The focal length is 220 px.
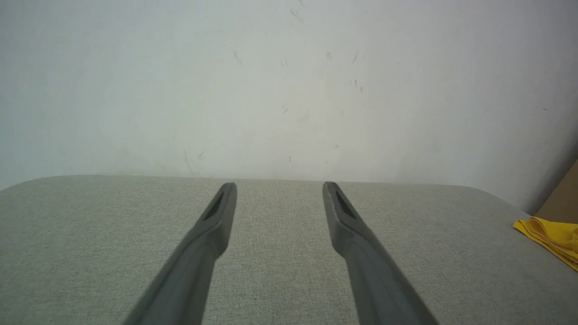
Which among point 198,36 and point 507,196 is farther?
point 507,196

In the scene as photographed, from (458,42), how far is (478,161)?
1.316 ft

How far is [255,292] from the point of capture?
0.218 meters

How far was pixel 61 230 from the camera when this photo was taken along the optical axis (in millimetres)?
262

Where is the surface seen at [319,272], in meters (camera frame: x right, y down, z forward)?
(0.034, 0.130, 0.248)

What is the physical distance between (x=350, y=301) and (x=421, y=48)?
0.567 meters

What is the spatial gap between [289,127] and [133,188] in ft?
1.147

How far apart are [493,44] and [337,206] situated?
2.456 feet

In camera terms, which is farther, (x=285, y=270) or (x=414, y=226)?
(x=414, y=226)

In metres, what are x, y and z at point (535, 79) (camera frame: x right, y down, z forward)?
(0.717, -0.230, 0.602)

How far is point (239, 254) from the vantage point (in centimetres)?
25.9

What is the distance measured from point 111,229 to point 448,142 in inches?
31.79

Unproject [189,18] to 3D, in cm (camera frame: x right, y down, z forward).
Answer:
(-19.7, -27.6, 42.8)

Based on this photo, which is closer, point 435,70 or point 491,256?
point 491,256

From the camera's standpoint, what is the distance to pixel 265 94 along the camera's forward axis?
1.686 ft

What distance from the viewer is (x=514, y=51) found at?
555 millimetres

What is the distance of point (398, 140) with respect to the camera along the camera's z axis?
24.49 inches

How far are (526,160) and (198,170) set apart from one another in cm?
108.1

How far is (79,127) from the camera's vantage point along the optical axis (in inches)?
18.95

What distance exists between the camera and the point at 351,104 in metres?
0.557

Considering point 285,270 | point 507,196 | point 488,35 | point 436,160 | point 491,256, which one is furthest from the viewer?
point 507,196

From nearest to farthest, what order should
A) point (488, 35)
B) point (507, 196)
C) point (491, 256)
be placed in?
point (491, 256) < point (488, 35) < point (507, 196)

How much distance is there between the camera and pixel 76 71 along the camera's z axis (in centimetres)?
43.5
